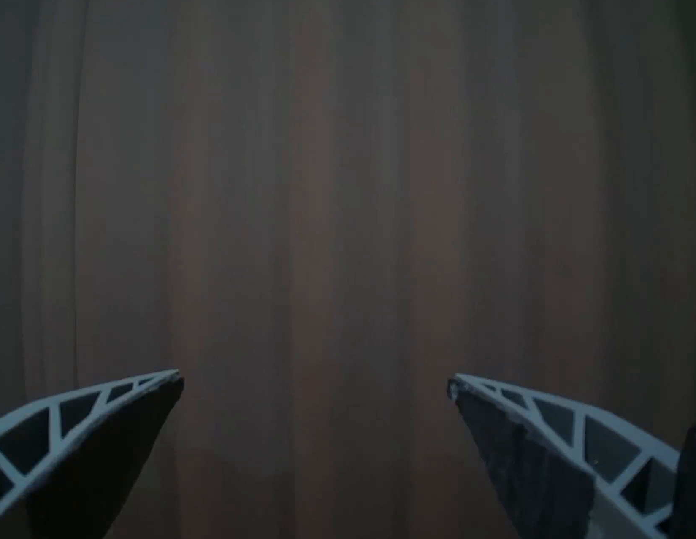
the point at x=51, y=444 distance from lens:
2.5 inches.
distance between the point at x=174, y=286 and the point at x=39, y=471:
29.8 inches.
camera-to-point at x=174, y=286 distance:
30.0 inches.
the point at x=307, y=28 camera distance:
28.4 inches.
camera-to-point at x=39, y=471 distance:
2.3 inches.
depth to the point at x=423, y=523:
28.9 inches.
